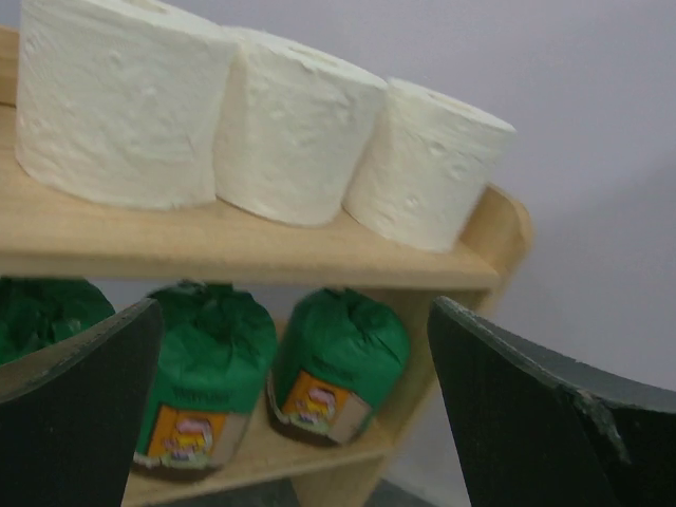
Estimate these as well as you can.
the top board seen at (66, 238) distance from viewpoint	21 centimeters
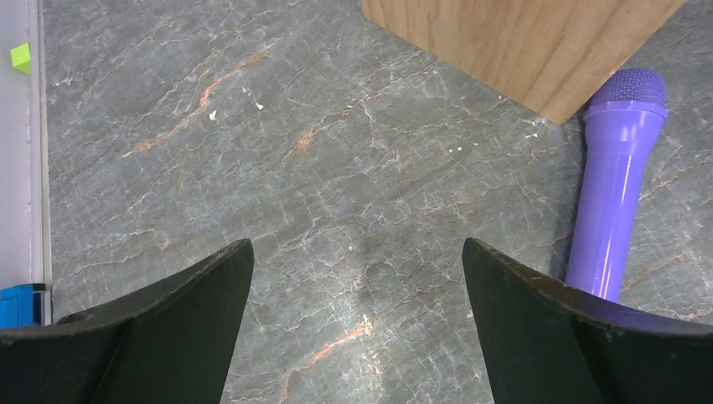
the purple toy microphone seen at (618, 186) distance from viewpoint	24 centimeters
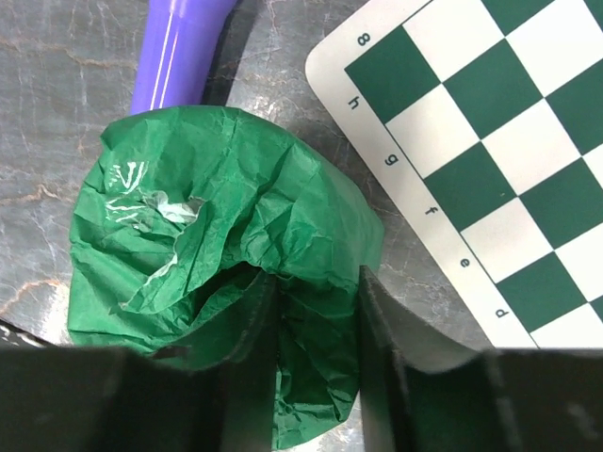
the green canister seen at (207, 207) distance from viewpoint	13 centimeters
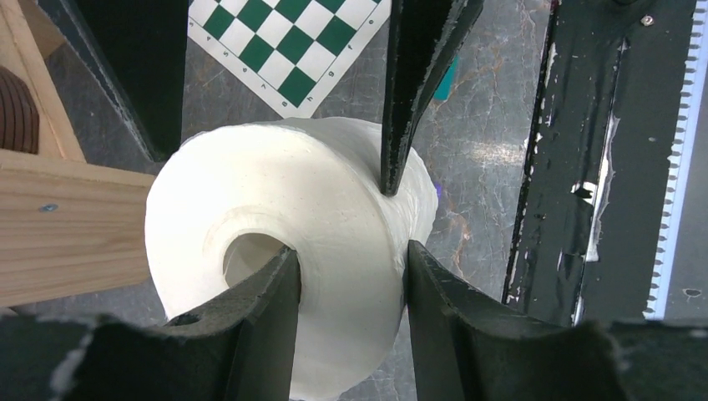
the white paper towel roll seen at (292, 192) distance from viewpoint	13 centimeters
